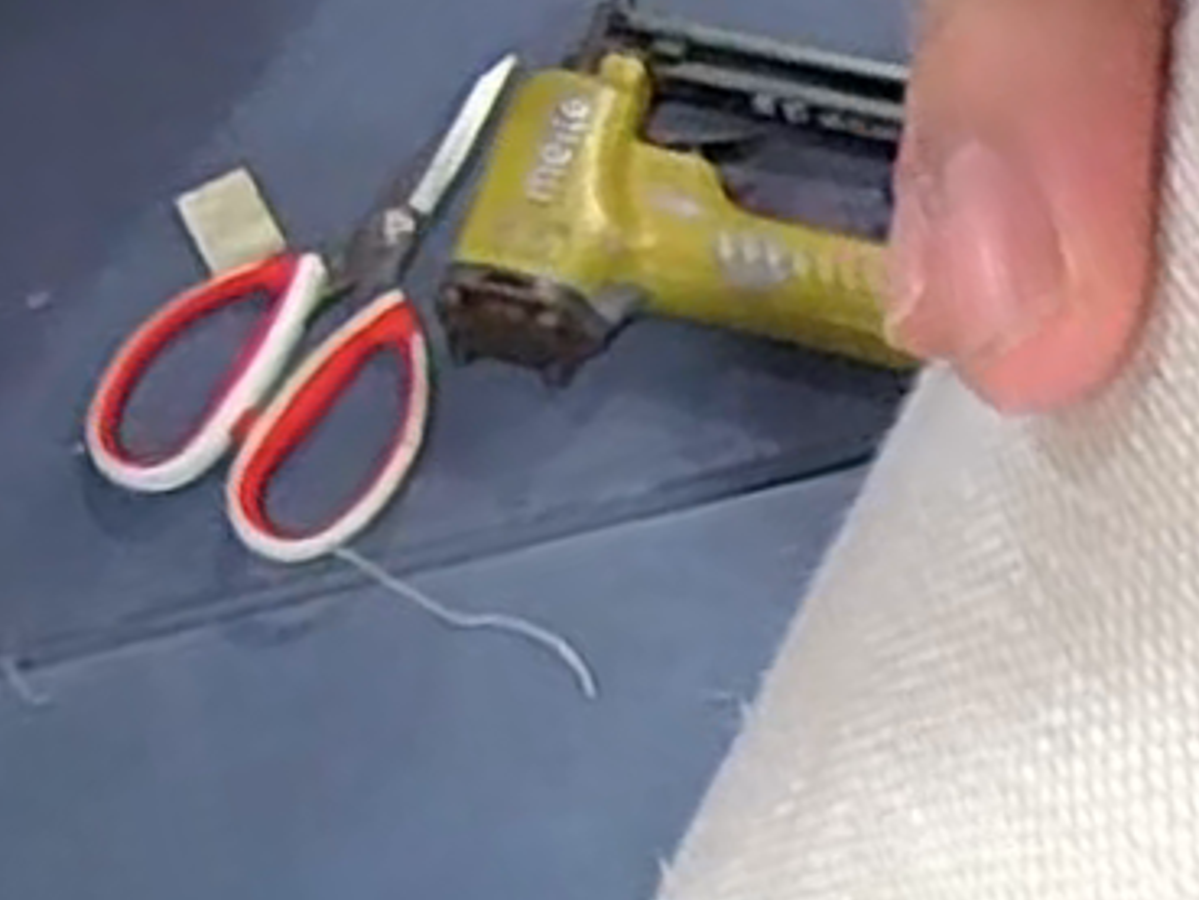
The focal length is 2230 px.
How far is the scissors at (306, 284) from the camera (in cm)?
72.2
